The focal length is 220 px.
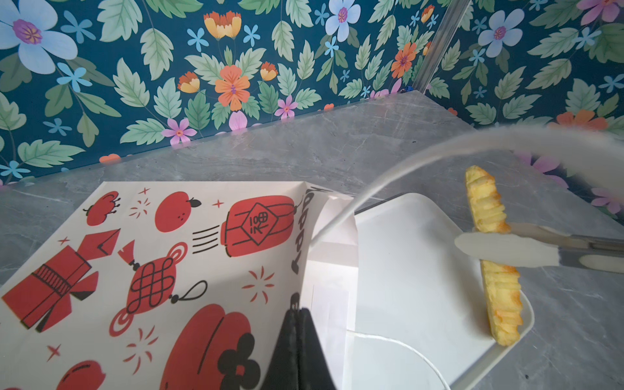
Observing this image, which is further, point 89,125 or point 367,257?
point 89,125

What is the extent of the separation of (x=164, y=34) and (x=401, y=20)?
20.58 inches

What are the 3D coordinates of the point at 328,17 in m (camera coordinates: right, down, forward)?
(0.058, -0.342, 0.442)

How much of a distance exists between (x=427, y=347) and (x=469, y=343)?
0.181ft

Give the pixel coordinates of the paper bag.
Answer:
[169, 253]

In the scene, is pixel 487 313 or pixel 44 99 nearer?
pixel 487 313

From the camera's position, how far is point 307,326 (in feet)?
0.26

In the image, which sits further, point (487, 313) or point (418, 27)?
point (418, 27)

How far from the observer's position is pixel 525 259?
21.4cm

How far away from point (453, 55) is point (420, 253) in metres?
0.59

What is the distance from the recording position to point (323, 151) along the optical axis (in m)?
0.46

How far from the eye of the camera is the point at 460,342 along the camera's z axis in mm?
264

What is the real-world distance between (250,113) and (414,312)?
0.46 m

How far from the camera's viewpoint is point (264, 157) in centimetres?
43.3

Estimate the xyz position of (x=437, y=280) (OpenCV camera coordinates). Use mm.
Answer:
(194, 109, 305)

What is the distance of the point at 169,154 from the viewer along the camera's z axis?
0.41 m

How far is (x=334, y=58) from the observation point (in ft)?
1.67

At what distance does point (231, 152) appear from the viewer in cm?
43.3
